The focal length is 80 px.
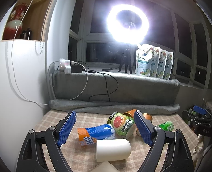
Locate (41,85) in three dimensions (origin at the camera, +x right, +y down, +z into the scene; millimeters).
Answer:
(-362, -7, 370)

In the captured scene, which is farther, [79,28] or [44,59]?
[79,28]

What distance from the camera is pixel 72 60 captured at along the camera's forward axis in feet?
3.216

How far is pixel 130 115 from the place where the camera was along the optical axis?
31.1 centimetres

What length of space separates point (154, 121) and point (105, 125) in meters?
0.281

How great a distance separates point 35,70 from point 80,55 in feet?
2.637

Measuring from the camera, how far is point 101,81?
1.315 feet

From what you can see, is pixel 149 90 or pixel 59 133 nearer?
pixel 59 133

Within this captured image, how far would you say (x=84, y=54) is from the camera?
3.466ft

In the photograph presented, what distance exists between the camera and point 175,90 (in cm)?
40.7

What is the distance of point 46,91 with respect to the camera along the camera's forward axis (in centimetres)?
41.1

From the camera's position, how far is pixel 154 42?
0.994 metres

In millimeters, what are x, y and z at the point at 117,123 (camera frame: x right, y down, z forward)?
(39, 130, 266)

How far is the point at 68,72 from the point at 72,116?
334 mm

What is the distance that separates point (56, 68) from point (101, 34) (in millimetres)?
787

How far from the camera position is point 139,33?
0.408 metres

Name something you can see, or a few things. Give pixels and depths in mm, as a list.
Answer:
- plain white cup (113,149): 167 mm
- grapefruit-printed cup (122,124): 252 mm
- power strip (68,66): 381 mm

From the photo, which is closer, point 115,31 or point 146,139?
point 146,139
